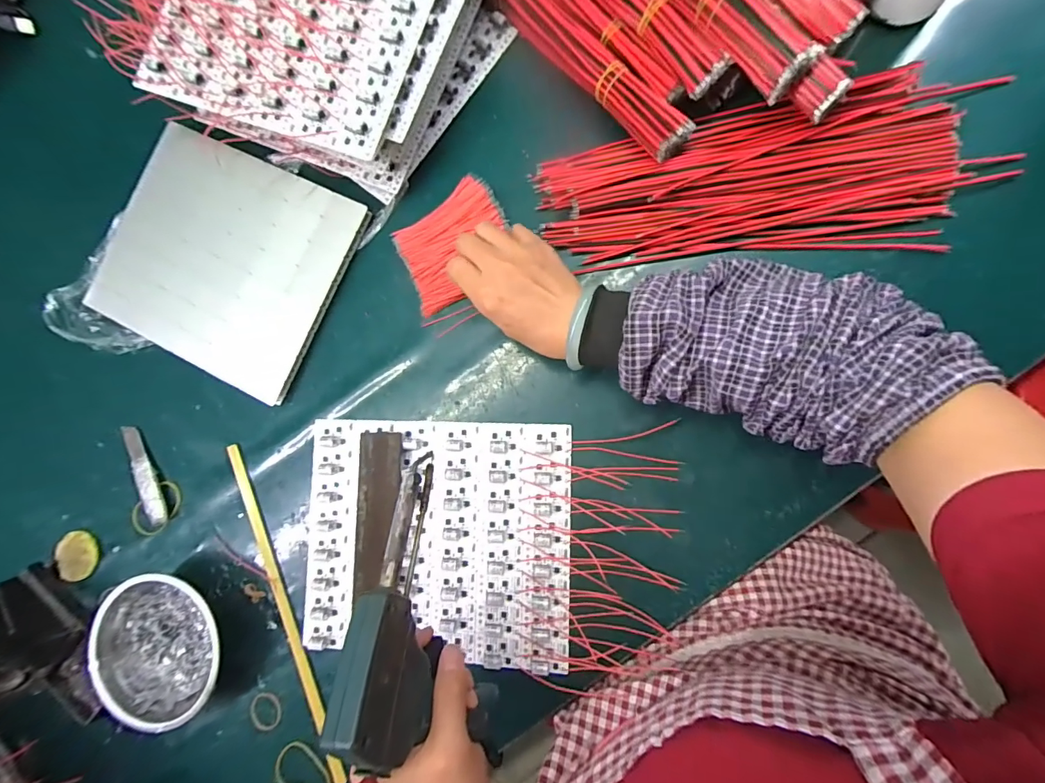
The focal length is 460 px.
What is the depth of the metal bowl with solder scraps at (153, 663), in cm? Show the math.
Opposite edges: (153, 573), (153, 733)
Physical span ≈ 15.1 cm
Apparent span = 733 - 573 = 160 px
Depth = focal length × physical span / apparent span = 460 × 15.1 / 160 = 43.4 cm
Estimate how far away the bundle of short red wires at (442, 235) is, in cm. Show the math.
Opposite edges: (411, 278), (500, 208)
Physical span ≈ 10.3 cm
Apparent span = √((500 - 411)² + (278 - 208)²) = 113 px
Depth = focal length × physical span / apparent span = 460 × 10.3 / 113 = 41.9 cm
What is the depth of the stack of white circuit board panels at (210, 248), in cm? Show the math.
Opposite edges: (118, 215), (325, 313)
Physical span ≈ 21.7 cm
Apparent span = √((325 - 118)² + (313 - 215)²) = 229 px
Depth = focal length × physical span / apparent span = 460 × 21.7 / 229 = 43.6 cm
